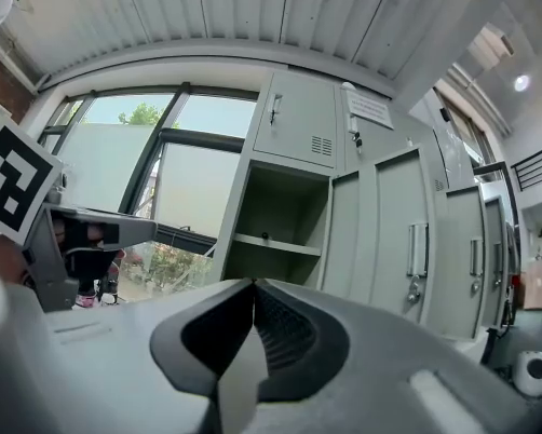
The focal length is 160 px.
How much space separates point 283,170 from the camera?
452 mm

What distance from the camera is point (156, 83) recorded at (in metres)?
1.197

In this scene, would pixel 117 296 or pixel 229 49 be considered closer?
pixel 117 296

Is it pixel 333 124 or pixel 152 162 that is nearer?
pixel 333 124

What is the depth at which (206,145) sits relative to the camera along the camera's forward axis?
1.182 meters

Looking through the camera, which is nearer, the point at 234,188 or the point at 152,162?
the point at 234,188

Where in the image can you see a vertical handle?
(411, 247)

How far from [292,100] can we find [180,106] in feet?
4.582

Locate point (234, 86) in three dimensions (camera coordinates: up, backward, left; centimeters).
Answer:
(128.7, -129.7, 34.1)

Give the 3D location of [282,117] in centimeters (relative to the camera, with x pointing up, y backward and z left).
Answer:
(32.1, -47.0, -4.1)

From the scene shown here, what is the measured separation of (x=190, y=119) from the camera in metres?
1.271

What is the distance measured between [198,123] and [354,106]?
1330 mm

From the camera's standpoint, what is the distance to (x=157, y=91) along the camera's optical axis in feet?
4.038

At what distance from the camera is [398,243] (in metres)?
0.263

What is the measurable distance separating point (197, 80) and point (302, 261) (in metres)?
1.861

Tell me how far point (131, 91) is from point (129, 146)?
0.887 meters

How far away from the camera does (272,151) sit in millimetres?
443

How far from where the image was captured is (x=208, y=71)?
1118mm
